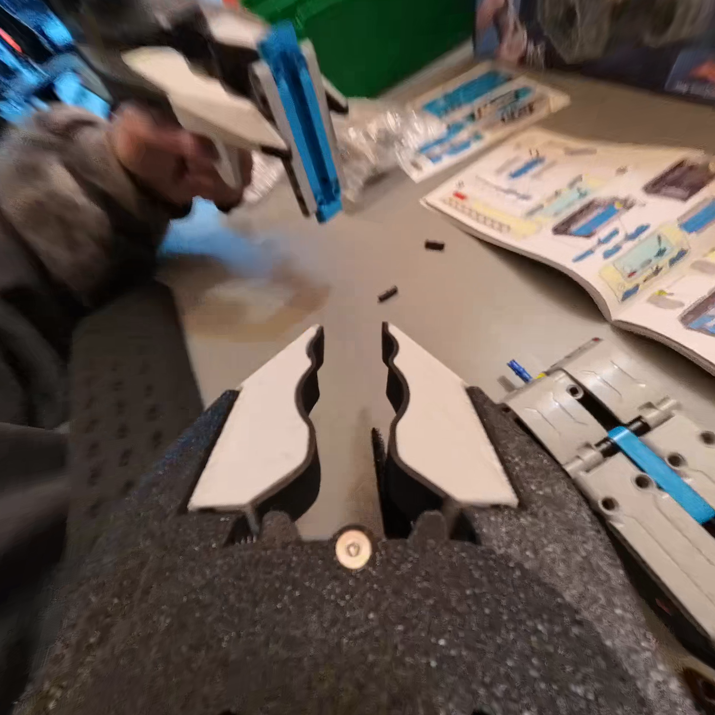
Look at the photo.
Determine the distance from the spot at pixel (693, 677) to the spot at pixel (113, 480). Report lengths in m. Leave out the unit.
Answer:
0.303
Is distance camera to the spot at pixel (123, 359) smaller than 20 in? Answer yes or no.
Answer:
Yes.
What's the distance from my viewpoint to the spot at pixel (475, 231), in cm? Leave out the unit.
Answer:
24.0
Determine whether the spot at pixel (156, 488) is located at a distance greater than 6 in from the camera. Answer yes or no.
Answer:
No.
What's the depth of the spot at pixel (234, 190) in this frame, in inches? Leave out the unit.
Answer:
10.0
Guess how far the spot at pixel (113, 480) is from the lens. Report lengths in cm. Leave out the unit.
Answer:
19.7
